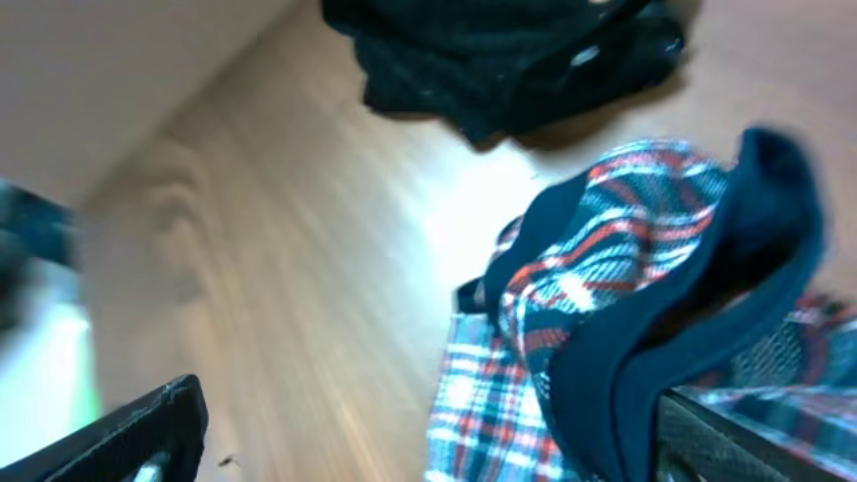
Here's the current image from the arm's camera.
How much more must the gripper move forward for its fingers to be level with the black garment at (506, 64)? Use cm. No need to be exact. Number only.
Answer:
30
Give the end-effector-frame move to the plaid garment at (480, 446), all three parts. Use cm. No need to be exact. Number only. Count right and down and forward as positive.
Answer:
[4, 17, 13]
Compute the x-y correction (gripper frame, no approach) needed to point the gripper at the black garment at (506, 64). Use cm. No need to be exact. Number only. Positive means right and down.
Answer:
[6, -5]
